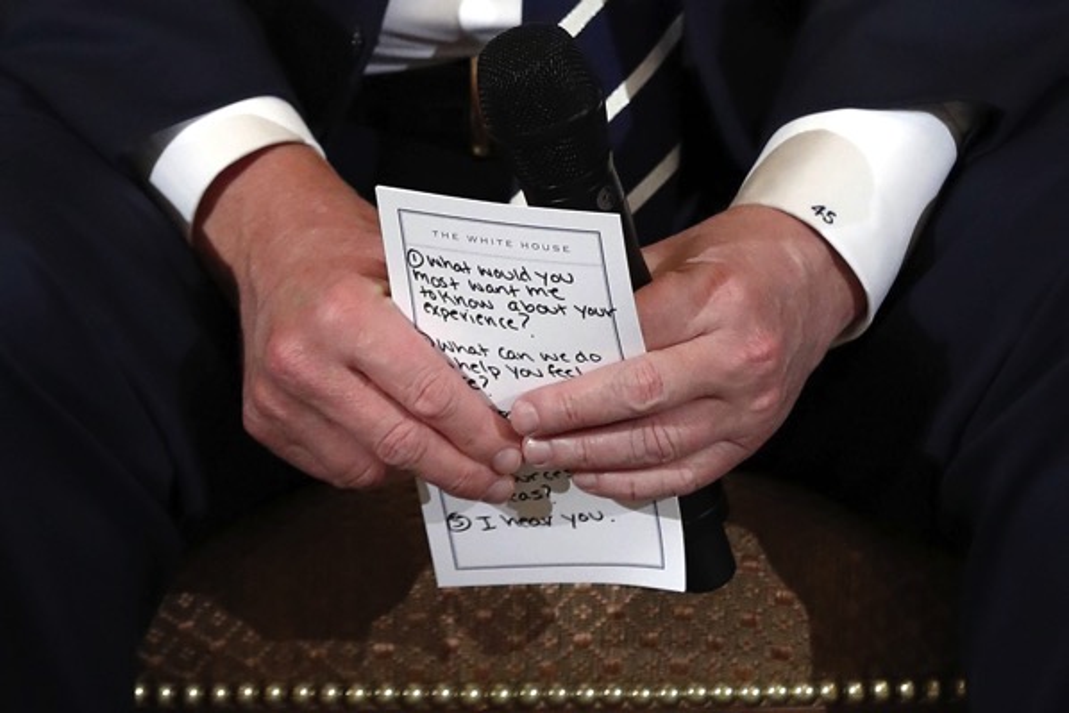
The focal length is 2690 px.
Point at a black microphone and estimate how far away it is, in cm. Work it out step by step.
Location: (578, 179)
Edge pixels: (513, 29), (723, 581)
Size in pixels = sqrt((723 - 513)^2 + (581 - 29)^2) = 591 px
True size ≈ 24.5 cm
Distance from the camera = focal length * true size / size in pixels = 2690 * 24.5 / 591 = 111.5 cm
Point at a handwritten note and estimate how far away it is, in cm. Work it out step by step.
Location: (513, 349)
Edge pixels: (481, 202), (578, 581)
Size in pixels = sqrt((578 - 481)^2 + (581 - 202)^2) = 391 px
True size ≈ 16.9 cm
Distance from the camera = focal length * true size / size in pixels = 2690 * 16.9 / 391 = 116.3 cm
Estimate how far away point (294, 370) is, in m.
1.212
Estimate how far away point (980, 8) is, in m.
1.326
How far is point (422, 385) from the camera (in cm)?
117.6
